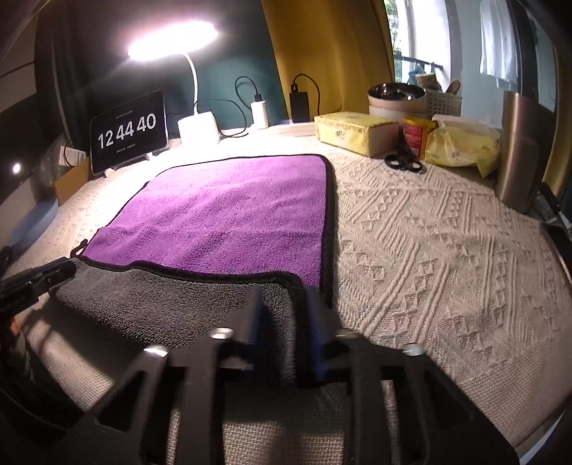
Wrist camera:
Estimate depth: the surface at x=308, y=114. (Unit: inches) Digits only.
16.0
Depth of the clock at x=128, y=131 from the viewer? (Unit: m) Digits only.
0.429
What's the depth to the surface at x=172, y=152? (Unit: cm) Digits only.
45.5
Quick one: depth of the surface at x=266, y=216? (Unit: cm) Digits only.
20.5
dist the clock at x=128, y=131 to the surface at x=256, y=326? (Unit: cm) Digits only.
60.9
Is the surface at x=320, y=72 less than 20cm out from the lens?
no
